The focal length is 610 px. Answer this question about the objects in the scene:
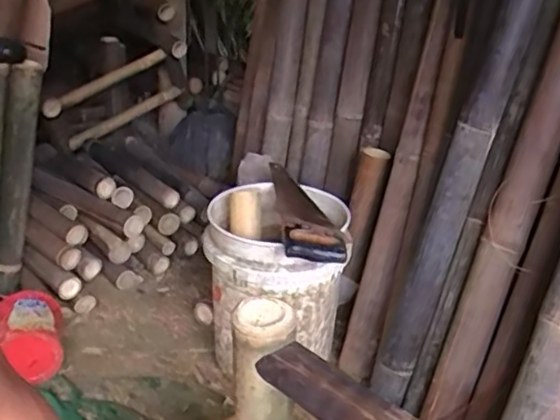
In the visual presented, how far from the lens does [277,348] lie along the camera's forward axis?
71.9cm

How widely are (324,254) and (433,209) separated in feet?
0.669

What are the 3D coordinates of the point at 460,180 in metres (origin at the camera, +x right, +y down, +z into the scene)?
(0.298, -0.049, 1.014)

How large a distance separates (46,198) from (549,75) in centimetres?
130.8

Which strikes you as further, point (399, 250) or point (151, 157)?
point (151, 157)

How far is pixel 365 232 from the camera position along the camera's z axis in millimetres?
1436

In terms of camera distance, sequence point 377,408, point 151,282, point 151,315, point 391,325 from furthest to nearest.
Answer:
point 151,282, point 151,315, point 391,325, point 377,408

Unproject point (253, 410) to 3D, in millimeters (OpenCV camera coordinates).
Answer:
(-34, 251, 771)

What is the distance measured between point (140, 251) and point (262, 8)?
2.555ft

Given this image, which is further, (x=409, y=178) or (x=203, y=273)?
(x=203, y=273)

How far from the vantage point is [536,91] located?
94.8cm

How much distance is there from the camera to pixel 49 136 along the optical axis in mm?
2089

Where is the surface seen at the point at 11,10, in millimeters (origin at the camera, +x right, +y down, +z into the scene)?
(-599, -446, 1342)

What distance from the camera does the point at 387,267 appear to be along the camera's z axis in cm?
128.8

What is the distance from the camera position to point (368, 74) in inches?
57.59

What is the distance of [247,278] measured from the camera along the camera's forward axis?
3.871 feet

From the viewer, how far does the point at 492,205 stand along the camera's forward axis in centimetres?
99.2

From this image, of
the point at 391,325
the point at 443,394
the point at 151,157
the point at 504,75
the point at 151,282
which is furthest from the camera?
the point at 151,157

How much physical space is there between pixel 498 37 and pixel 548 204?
0.886 ft

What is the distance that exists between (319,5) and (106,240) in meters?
0.830

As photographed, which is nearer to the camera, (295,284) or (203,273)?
(295,284)

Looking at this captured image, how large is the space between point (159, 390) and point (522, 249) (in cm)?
79.2

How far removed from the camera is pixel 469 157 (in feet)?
3.287
